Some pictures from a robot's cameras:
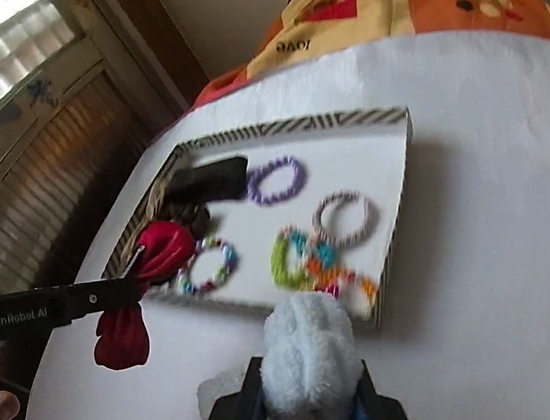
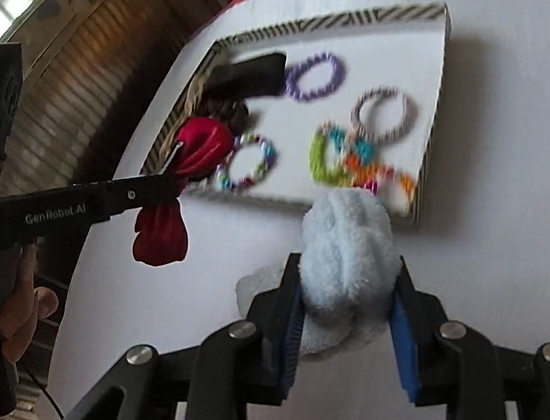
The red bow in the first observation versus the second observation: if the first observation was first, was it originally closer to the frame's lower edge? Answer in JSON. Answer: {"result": "yes"}
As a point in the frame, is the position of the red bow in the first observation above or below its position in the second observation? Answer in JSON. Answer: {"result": "below"}
